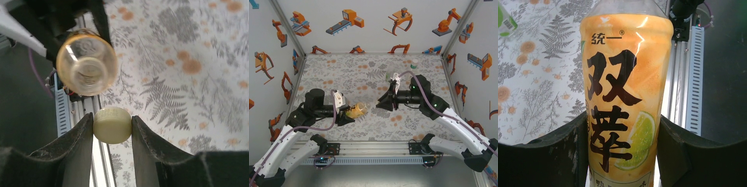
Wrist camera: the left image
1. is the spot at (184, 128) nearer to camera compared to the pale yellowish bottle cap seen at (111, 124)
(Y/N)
N.
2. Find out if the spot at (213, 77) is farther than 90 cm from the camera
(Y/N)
N.
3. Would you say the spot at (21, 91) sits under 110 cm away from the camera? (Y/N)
Y.
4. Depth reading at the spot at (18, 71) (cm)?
Around 66 cm.
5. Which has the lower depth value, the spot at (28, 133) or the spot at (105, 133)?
The spot at (105, 133).
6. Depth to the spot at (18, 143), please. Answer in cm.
Around 53 cm.
